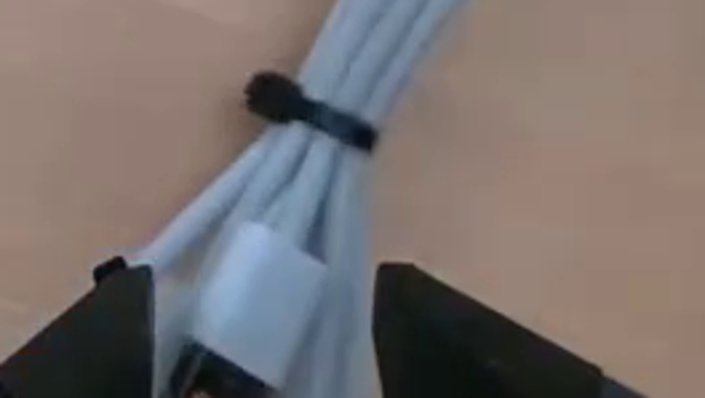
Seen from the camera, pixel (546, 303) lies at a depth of 14 centimetres.
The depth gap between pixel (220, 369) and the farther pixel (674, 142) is 3 centimetres.
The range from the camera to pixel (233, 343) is 11 centimetres.
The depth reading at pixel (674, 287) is 15 centimetres.
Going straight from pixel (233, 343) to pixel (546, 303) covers 5 centimetres.
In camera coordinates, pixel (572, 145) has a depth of 14 centimetres.
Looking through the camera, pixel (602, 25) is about 14 centimetres away.
